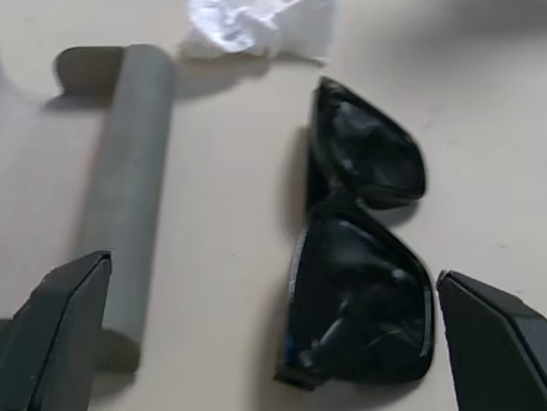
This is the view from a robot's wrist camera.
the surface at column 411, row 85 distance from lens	11.9 inches
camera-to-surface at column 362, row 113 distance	10.2 inches
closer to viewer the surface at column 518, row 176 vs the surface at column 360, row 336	the surface at column 360, row 336
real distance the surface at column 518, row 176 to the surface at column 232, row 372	6.0 inches
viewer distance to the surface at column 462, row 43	13.0 inches
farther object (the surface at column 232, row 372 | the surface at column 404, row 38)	the surface at column 404, row 38
